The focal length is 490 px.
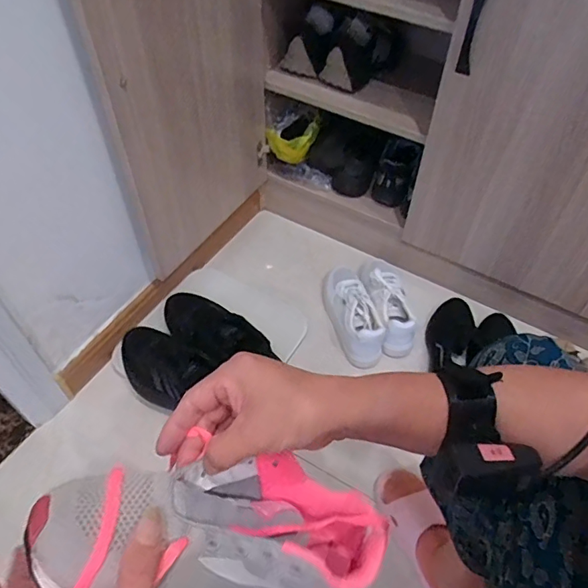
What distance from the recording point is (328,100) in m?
0.962

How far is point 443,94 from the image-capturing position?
0.809 m

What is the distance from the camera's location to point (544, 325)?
1019 mm

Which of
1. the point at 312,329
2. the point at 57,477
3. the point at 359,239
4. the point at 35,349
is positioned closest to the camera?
the point at 35,349

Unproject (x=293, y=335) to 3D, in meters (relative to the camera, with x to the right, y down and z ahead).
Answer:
(0.001, 0.088, 1.029)

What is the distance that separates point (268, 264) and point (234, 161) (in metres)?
0.240

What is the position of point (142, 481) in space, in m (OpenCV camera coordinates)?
(-0.094, 0.117, 0.313)

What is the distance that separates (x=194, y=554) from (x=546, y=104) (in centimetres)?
77.3

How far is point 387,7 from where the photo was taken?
2.506ft

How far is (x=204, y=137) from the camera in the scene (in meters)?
0.889

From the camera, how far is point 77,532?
11.05 inches

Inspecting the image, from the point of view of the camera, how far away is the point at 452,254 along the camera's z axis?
3.353ft

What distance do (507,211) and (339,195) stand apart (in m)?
0.388

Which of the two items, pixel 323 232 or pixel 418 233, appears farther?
pixel 323 232

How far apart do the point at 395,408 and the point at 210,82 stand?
71.8 centimetres

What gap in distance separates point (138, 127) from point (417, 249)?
0.627 metres

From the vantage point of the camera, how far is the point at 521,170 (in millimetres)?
809

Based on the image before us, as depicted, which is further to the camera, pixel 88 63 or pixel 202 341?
pixel 202 341

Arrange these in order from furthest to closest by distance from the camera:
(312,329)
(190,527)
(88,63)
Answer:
1. (312,329)
2. (88,63)
3. (190,527)

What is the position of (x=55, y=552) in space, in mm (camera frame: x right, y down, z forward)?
(-129, 140, 275)

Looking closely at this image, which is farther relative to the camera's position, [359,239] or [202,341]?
[359,239]

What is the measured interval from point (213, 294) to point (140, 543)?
77.6cm

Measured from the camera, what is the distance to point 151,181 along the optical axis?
2.650 ft
